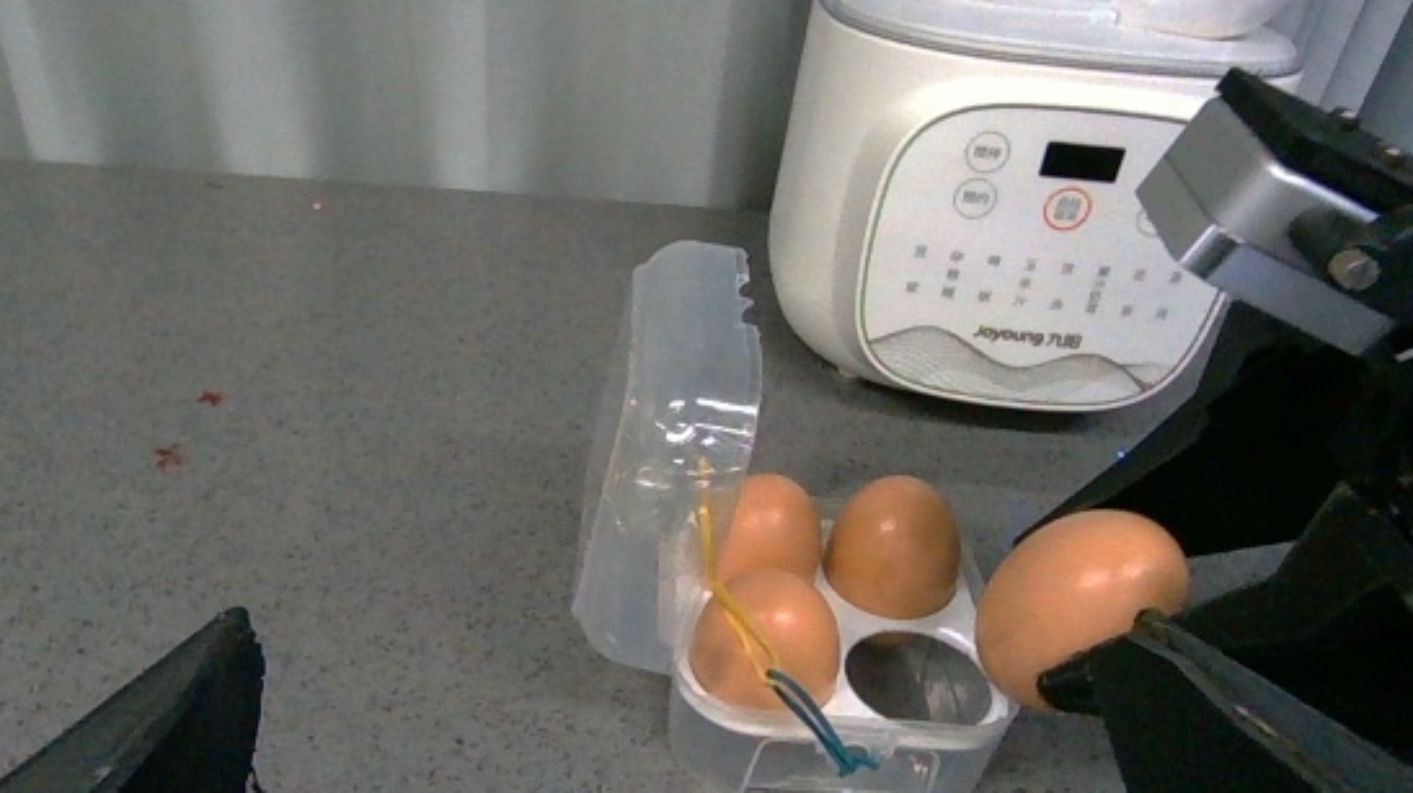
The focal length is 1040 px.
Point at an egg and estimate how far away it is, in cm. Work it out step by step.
Location: (1073, 585)
Edges: (981, 662), (1162, 528)
Size in the image = √((1162 − 981)² + (662 − 528)²) = 225 px
Actual size ≈ 5.5 cm
Depth = focal length × actual size / size in the image = 1040 × 5.5 / 225 = 25.4 cm
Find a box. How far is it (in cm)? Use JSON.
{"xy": [918, 719], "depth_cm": 31.0}
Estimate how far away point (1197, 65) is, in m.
0.40
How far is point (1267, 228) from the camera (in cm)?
17.1
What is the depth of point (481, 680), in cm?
33.0
